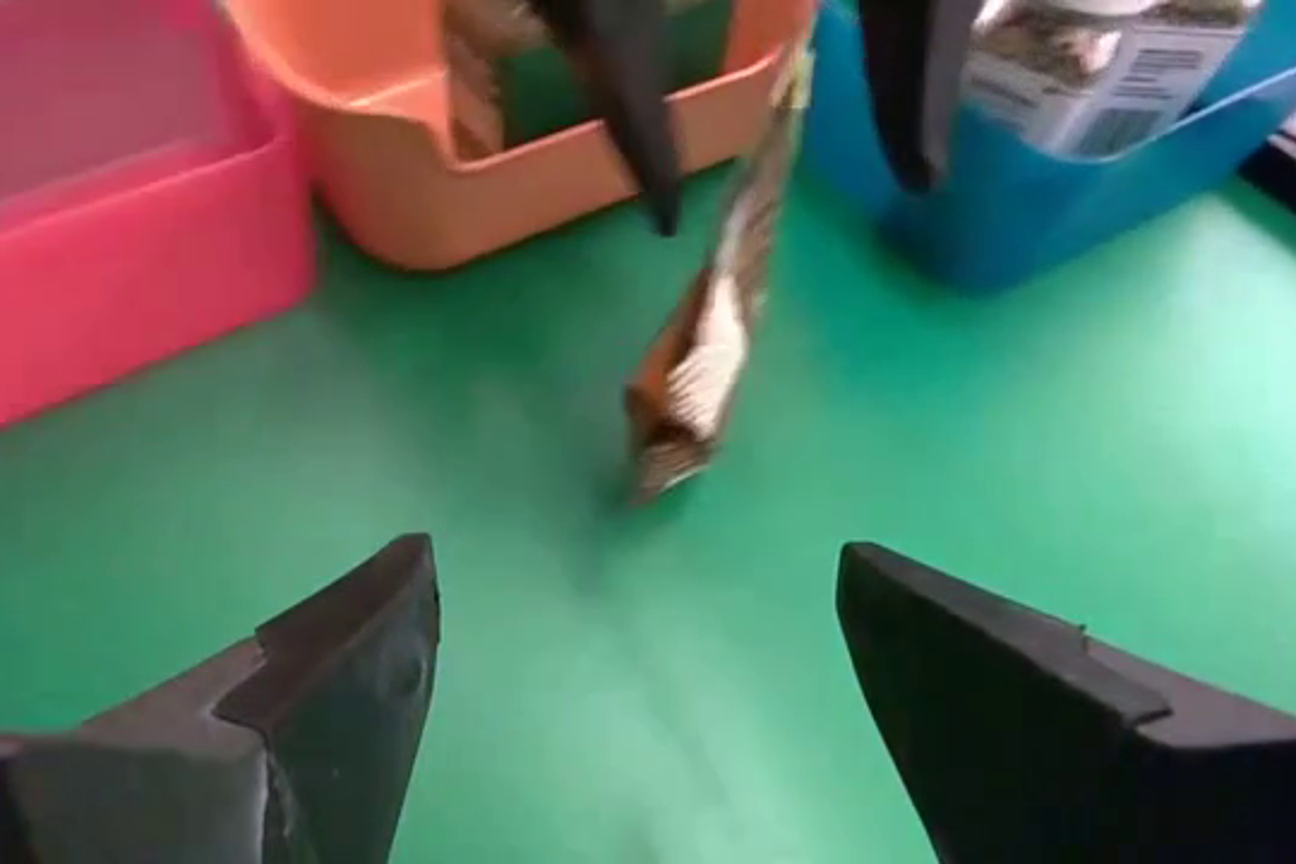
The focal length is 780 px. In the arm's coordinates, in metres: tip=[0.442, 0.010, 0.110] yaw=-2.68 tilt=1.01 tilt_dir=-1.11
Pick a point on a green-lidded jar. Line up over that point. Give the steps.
Green-lidded jar: at (517, 97)
Where the gripper would land: (612, 771)
Offset right in the image ≈ -0.029 m
Offset up in the image ≈ 0.190 m
Image right, in the arm's axes = (cos(yaw), sin(yaw)) = (cos(-2.68), sin(-2.68)) = (-0.895, -0.445)
Image up, in the arm's axes = (-sin(yaw), cos(yaw)) = (0.445, -0.895)
Move = offset right · image right + offset up · image up = -0.029 · (-0.895, -0.445) + 0.190 · (0.445, -0.895) = (0.111, -0.157) m
New position = tip + move = (0.442, 0.010) + (0.111, -0.157) = (0.553, -0.147) m
Length of the move = √(0.111² + (-0.157)²) = 0.192 m
Lined up before the move (within 0.02 m)? 0.192 ≥ 0.02, so no
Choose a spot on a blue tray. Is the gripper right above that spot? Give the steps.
Blue tray: at (1023, 207)
Where the gripper would land: (612, 771)
Offset right in the image ≈ 0.138 m
Offset up in the image ≈ 0.164 m
Image right, in the arm's axes = (cos(yaw), sin(yaw)) = (cos(-2.68), sin(-2.68)) = (-0.895, -0.445)
Image up, in the arm's axes = (-sin(yaw), cos(yaw)) = (0.445, -0.895)
Move = offset right · image right + offset up · image up = 0.138 · (-0.895, -0.445) + 0.164 · (0.445, -0.895) = (-0.051, -0.208) m
New position = tip + move = (0.442, 0.010) + (-0.051, -0.208) = (0.391, -0.198) m
Length of the move = √((-0.051)² + (-0.208)²) = 0.214 m
Lined up (within 0.02 m)? 0.214 ≥ 0.02, so no
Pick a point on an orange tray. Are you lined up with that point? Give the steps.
Orange tray: at (430, 207)
Where the gripper would land: (612, 771)
Offset right in the image ≈ -0.058 m
Offset up in the image ≈ 0.160 m
Image right, in the arm's axes = (cos(yaw), sin(yaw)) = (cos(-2.68), sin(-2.68)) = (-0.895, -0.445)
Image up, in the arm's axes = (-sin(yaw), cos(yaw)) = (0.445, -0.895)
Move = offset right · image right + offset up · image up = -0.058 · (-0.895, -0.445) + 0.160 · (0.445, -0.895) = (0.123, -0.117) m
New position = tip + move = (0.442, 0.010) + (0.123, -0.117) = (0.565, -0.107) m
Length of the move = √(0.123² + (-0.117)²) = 0.170 m
Lined up (within 0.02 m)? 0.170 ≥ 0.02, so no
